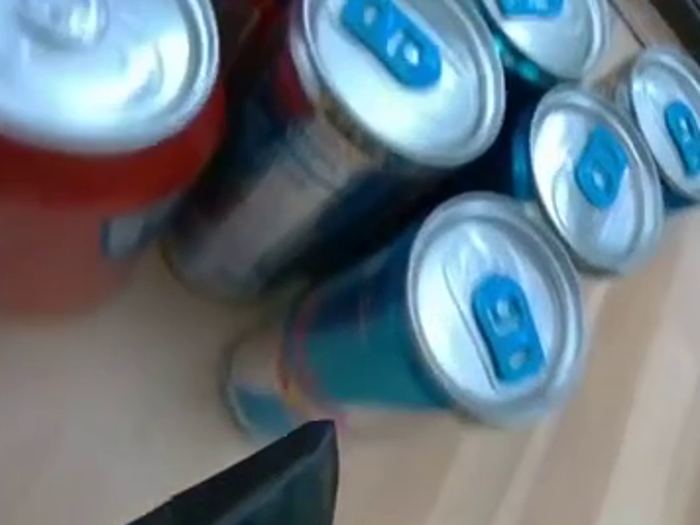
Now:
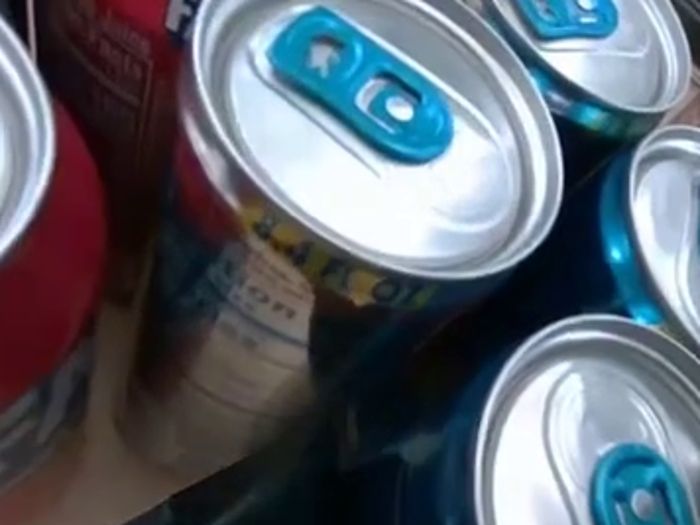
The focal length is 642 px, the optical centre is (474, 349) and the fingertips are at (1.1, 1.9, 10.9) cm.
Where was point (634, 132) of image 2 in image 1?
[557, 87]
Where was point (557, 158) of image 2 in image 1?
[502, 96]
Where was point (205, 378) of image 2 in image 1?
[261, 204]
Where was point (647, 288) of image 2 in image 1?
[533, 190]
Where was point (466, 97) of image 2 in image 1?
[452, 50]
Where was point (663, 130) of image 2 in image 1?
[572, 90]
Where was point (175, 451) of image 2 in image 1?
[213, 262]
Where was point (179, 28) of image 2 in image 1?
out of view
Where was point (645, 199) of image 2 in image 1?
[545, 133]
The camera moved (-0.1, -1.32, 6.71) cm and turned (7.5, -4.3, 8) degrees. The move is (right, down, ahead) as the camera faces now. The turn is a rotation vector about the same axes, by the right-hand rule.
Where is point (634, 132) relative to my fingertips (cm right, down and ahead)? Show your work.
Match in image 1: (557, 87)
Lens distortion: small
Corrected for the turn = (557, 87) rotated by (-7.5, 4.3, -8) degrees = (571, 166)
Disparity in x = 571 - 634 = -63 px
Pixels from centre = 571 - 474 = 97 px
Depth = (focal length · move right - pixels from centre · move ahead) / disparity = (642 · (-0.1) - 97 · 6.71) / (-63) = (-64.2 - 650.87) / (-63) = -715.07 / (-63) = 11.4 cm
Right of the camera = (x - centre x) · depth / focal length = (634 - 474) · 11.4 / 642 = 2.8 cm
Down from the camera = (y - centre y) · depth / focal length = (132 - 349) · 11.4 / 642 = -3.9 cm
From the fingertips = (right, down, depth) - fingertips = (2.8, -3.9, 11.4) - (1.1, 1.9, 10.9) = (1.7, -5.8, 0.5) cm
Between the fingers? no
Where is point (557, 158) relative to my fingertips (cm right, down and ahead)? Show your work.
Match in image 1: (502, 96)
Lens distortion: small
Corrected for the turn = (502, 96) rotated by (-7.5, 4.3, -8) degrees = (520, 183)
Disparity in x = 520 - 557 = -37 px
Pixels from centre = 520 - 474 = 46 px
Depth = (focal length · move right - pixels from centre · move ahead) / disparity = (642 · (-0.1) - 46 · 6.71) / (-37) = (-64.2 - 308.66) / (-37) = -372.86 / (-37) = 10.1 cm
Right of the camera = (x - centre x) · depth / focal length = (557 - 474) · 10.1 / 642 = 1.3 cm
Down from the camera = (y - centre y) · depth / focal length = (158 - 349) · 10.1 / 642 = -3.0 cm
From the fingertips = (right, down, depth) - fingertips = (1.3, -3.0, 10.1) - (1.1, 1.9, 10.9) = (0.2, -4.9, -0.8) cm
Between the fingers? no
